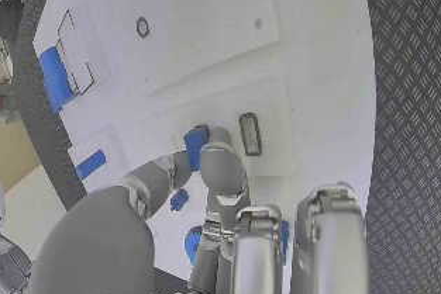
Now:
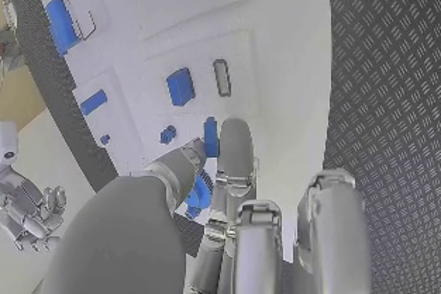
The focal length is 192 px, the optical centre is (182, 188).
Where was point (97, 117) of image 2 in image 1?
[96, 180]
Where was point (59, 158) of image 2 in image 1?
[55, 216]
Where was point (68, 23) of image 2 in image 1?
[62, 76]
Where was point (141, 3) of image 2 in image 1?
[148, 51]
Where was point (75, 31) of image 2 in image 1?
[70, 86]
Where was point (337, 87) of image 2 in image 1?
[379, 134]
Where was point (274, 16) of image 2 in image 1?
[311, 59]
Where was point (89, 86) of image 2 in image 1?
[86, 146]
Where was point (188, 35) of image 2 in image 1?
[206, 87]
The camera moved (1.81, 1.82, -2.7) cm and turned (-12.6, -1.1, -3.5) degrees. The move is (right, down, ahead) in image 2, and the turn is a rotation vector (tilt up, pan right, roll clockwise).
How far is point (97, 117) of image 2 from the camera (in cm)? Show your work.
Same point in image 1: (96, 180)
Lens distortion: too large to triangulate
Depth ≈ 29.6 cm
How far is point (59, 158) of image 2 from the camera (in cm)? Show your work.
Same point in image 1: (55, 216)
Lens distortion: too large to triangulate
Depth ≈ 119.5 cm
